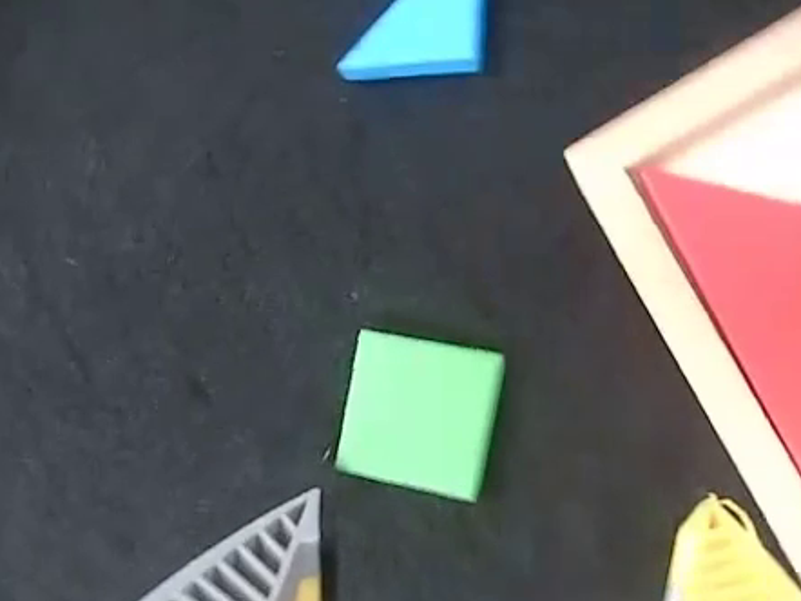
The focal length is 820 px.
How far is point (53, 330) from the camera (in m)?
0.236
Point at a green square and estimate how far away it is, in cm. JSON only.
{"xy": [421, 415], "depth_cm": 19.4}
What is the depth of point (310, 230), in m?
0.211
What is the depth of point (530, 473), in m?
0.194
